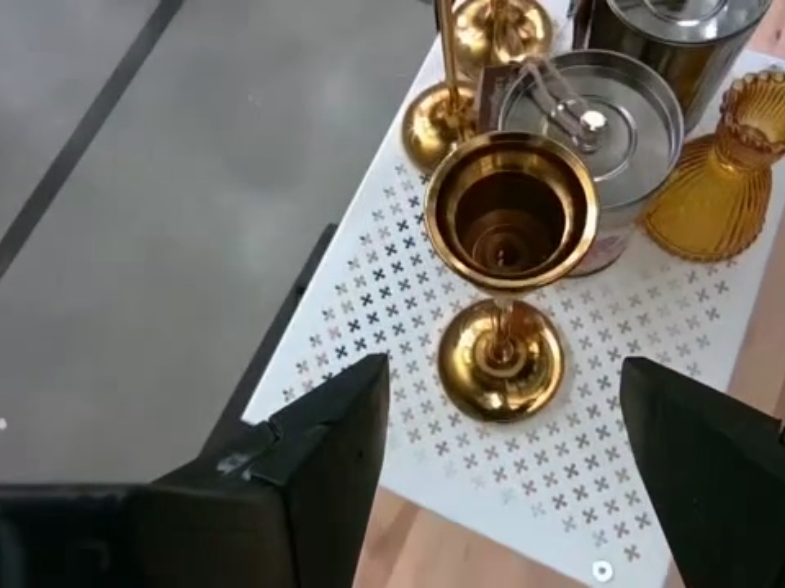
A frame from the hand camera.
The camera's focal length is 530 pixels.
how far do I still have to push forward to be even with the silver tin near <594, 100>
(in centimeters) Round it.
Answer: 15 cm.
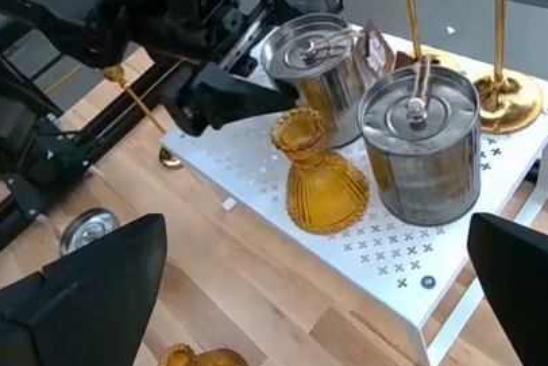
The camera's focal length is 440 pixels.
how far do I still have to push forward to be even with the silver tin near <425, 153>
(in centimeters) Round it.
Answer: 15 cm.
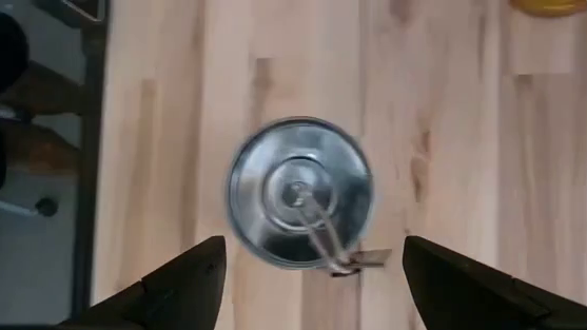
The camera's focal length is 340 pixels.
how far do I still have to push forward to be even with the silver tin near <301, 153>
(in centimeters) Round it.
Answer: 7 cm.
